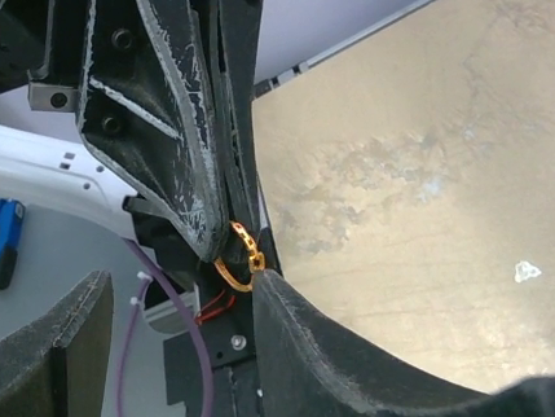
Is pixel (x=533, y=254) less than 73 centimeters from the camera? Yep
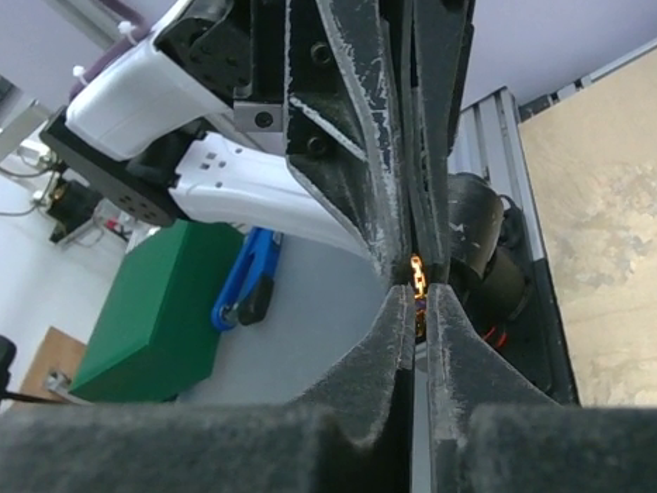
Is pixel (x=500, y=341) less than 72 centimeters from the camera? Yep
